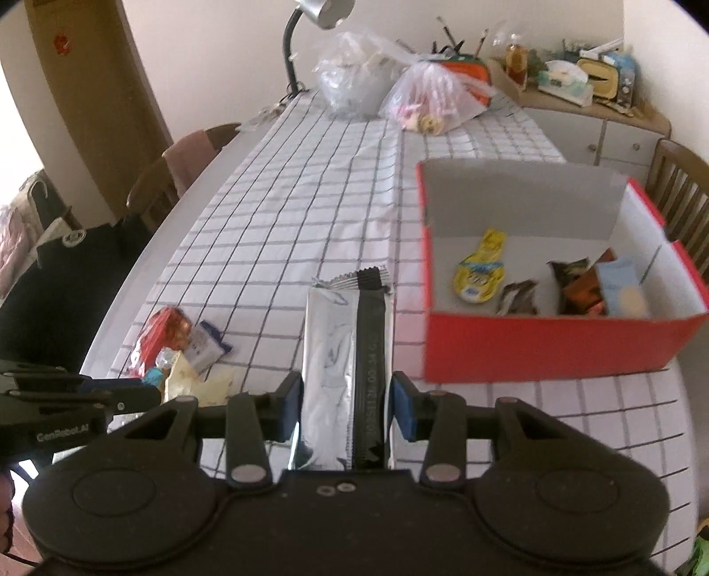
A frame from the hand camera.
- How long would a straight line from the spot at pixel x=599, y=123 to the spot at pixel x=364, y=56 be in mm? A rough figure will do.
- Close to 685 millimeters.
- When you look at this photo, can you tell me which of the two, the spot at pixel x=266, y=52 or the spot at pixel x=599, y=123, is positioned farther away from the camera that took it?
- The farther one is the spot at pixel x=266, y=52.
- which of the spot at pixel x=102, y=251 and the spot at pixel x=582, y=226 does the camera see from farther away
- The spot at pixel x=102, y=251 sits farther back.
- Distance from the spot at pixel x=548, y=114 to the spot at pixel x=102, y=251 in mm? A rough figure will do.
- Around 1224 millimeters.
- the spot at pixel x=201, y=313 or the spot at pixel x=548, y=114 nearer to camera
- The spot at pixel x=201, y=313, it seems.
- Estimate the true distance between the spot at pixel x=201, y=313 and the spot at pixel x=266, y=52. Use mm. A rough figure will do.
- About 1009 millimeters, straight-line.
